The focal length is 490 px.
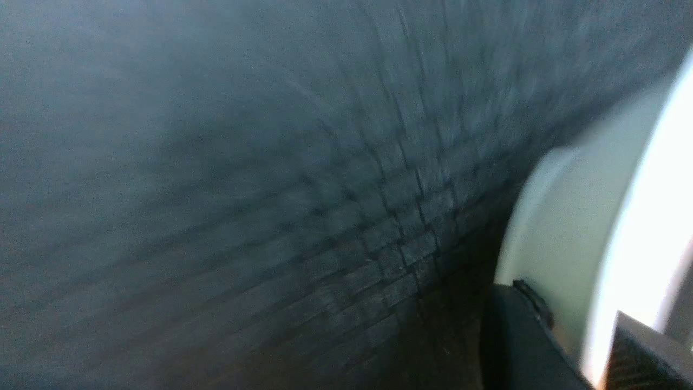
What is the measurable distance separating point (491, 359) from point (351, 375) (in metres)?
0.064

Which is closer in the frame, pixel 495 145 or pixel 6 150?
pixel 6 150

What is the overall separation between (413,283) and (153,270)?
0.078 m

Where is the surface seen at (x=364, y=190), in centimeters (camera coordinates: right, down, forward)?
(0.4, -0.3, 14.3)

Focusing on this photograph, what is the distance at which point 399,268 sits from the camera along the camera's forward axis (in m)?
0.155

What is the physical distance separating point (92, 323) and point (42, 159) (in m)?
0.044

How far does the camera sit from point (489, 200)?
0.160m

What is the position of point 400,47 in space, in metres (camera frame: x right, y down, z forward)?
(0.014, -0.041, 0.131)

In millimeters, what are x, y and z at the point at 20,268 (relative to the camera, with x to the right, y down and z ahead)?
(-78, 16, 116)

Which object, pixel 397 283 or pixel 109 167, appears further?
pixel 397 283

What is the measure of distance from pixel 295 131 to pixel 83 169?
0.051 metres

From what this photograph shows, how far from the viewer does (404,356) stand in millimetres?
164

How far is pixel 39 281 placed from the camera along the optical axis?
119 mm

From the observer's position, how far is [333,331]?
153 millimetres

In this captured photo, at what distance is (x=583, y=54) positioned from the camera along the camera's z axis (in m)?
0.157

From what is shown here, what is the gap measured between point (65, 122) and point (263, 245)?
0.185 ft

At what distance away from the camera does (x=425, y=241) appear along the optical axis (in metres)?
0.156

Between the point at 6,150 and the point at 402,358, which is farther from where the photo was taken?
the point at 402,358

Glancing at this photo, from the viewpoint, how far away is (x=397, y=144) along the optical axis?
142 millimetres

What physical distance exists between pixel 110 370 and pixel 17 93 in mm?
74

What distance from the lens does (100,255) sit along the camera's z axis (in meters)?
0.122
